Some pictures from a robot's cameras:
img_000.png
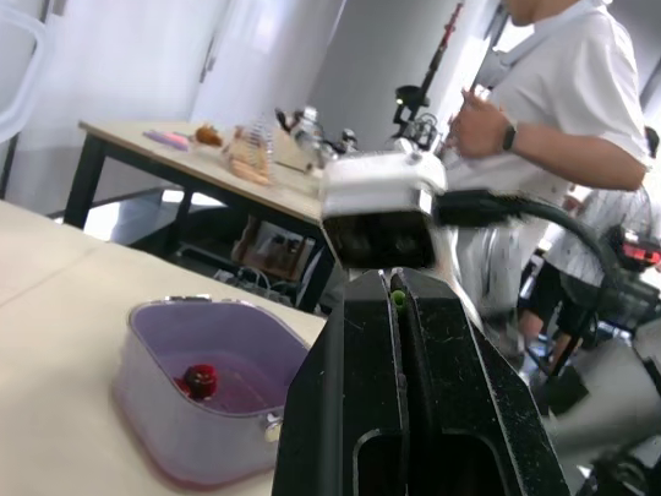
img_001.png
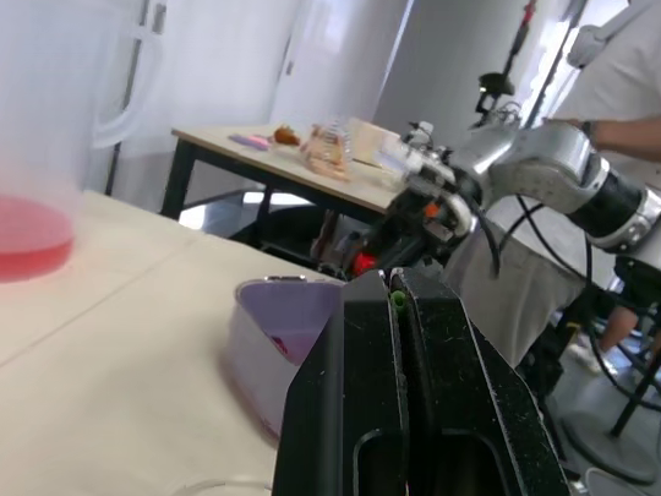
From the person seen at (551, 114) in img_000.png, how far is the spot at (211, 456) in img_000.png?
roughly 0.882m
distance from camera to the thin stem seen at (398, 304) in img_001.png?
roughly 0.079m
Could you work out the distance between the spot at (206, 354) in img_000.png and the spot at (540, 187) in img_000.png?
roughly 0.750m
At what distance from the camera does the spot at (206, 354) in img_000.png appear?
roughly 0.456m
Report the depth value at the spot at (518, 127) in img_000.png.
roughly 0.879m
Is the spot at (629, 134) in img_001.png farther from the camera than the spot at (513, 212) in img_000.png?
yes
